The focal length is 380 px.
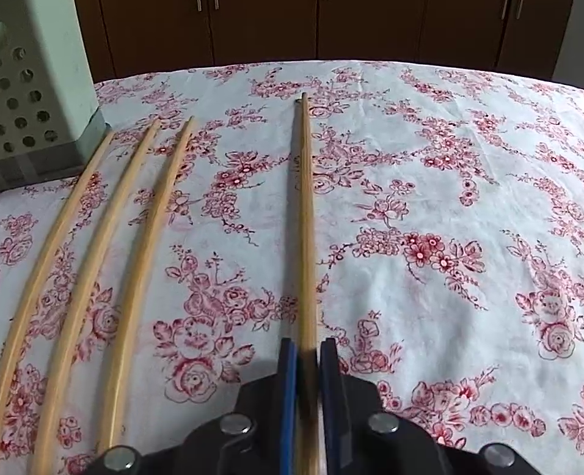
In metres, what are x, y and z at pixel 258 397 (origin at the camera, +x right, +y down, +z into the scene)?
(-0.009, 0.042, 0.091)

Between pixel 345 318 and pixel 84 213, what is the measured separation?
0.489ft

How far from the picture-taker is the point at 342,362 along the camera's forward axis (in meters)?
0.127

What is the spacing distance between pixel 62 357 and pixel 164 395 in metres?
0.047

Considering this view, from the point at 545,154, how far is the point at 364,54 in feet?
4.096

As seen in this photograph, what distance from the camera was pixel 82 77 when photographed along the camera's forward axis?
0.641 ft

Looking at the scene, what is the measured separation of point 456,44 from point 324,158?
1.447 m

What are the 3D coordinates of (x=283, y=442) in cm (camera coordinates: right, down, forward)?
(-0.2, 4.5, 7.4)

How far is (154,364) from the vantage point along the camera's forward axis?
126 mm

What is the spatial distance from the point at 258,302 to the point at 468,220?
0.114 metres

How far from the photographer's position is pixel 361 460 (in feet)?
0.228

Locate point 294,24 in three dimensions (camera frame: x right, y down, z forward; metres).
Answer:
(0.003, -0.760, 1.189)

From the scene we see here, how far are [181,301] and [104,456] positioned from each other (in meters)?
0.085

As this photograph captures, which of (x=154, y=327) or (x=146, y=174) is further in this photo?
(x=146, y=174)

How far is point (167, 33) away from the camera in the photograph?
113.5 cm

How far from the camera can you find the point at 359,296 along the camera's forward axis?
0.479 feet

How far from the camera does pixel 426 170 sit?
20.7 centimetres

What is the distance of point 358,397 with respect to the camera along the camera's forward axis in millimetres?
90

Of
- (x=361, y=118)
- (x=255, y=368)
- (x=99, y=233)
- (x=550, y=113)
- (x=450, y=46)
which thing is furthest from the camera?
(x=450, y=46)

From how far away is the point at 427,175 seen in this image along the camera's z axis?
20.4 centimetres

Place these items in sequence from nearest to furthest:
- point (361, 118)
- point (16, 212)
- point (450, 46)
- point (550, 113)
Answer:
1. point (16, 212)
2. point (361, 118)
3. point (550, 113)
4. point (450, 46)

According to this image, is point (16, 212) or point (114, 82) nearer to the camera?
point (16, 212)
